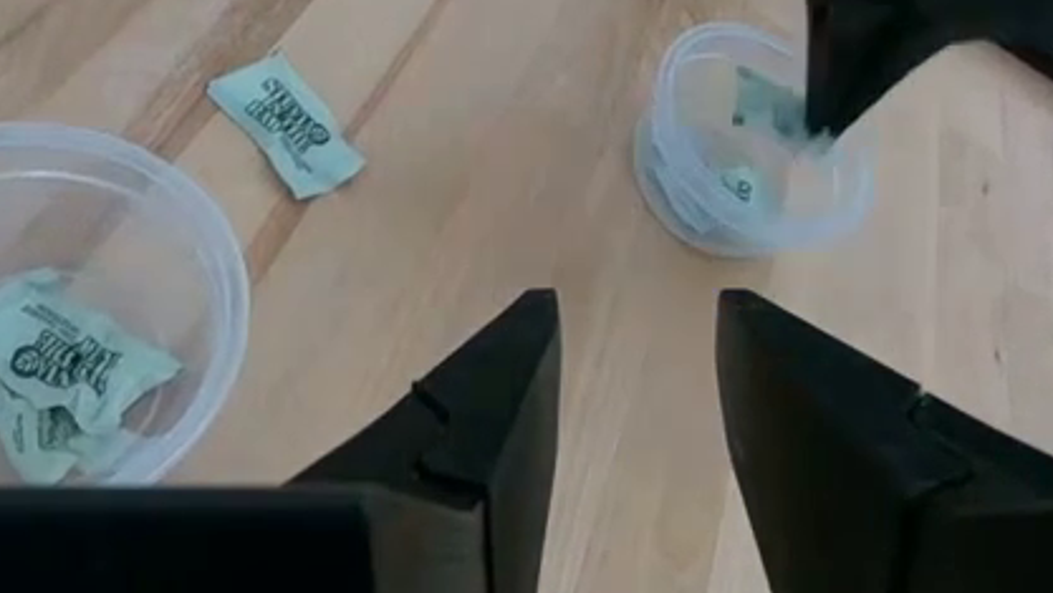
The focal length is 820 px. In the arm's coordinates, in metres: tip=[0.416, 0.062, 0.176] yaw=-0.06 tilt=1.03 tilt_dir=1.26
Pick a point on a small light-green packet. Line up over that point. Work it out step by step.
Small light-green packet: at (261, 97)
Going straight down, the gripper lands at: (358, 567)
Error right in the image ≈ -0.063 m
Error up in the image ≈ 0.158 m
Image right, in the arm's axes = (cos(yaw), sin(yaw)) = (cos(-0.06), sin(-0.06)) = (0.998, -0.060)
Image up, in the arm's axes = (-sin(yaw), cos(yaw)) = (0.060, 0.998)
Move = error right · image right + error up · image up = -0.063 · (0.998, -0.060) + 0.158 · (0.060, 0.998) = (-0.053, 0.161) m
Target = tip + move = (0.416, 0.062) + (-0.053, 0.161) = (0.363, 0.223) m
Length of the move = √((-0.053)² + 0.161²) = 0.169 m
Lined up already (within 0.02 m)? 0.169 ≥ 0.02, so no
